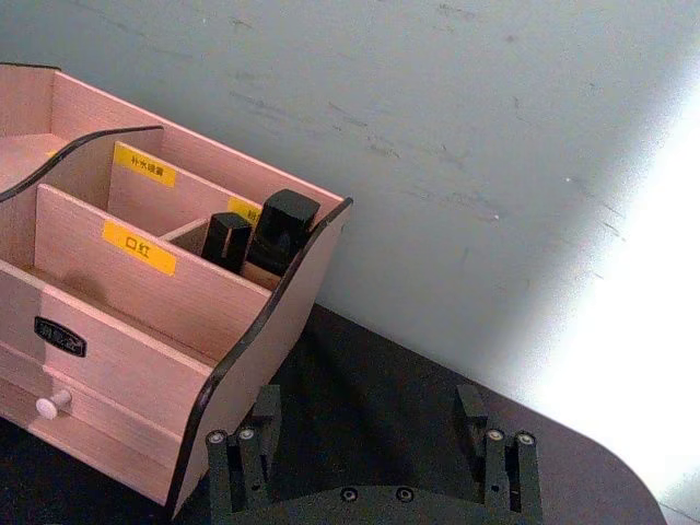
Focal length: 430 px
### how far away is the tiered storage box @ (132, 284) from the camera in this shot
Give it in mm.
263 mm

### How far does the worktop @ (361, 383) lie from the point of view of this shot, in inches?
14 in

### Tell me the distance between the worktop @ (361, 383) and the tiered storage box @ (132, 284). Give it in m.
0.19 m

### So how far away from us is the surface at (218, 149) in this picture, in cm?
34 cm

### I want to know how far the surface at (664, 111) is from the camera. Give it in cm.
32 cm

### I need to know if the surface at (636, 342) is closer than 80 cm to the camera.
yes

